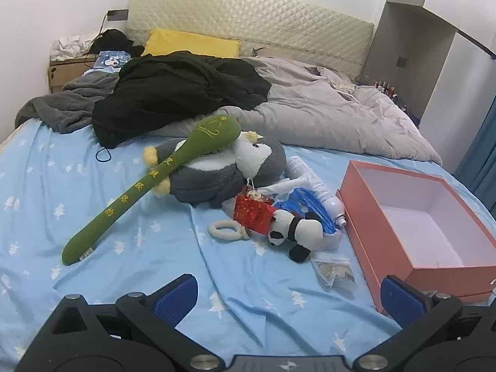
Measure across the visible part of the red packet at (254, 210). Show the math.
Actual size: about 5.7 cm
Endpoints: (244, 226), (261, 201)
Size in the image = sqrt((261 - 244)^2 + (226 - 201)^2) = 30 px
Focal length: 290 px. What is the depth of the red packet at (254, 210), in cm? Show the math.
Depth = focal length * actual size / size in the image = 290 * 5.7 / 30 = 55.1 cm
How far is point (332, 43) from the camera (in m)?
1.852
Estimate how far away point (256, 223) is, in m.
0.520
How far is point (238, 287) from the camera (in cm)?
43.4
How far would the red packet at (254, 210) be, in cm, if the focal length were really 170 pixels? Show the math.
Depth = focal length * actual size / size in the image = 170 * 5.7 / 30 = 32.3 cm
